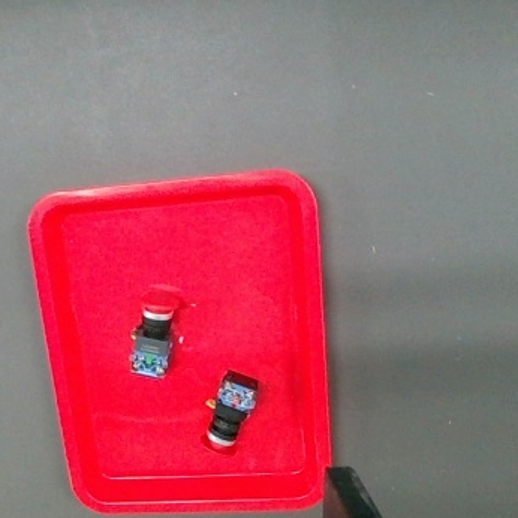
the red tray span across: 10.5 in.
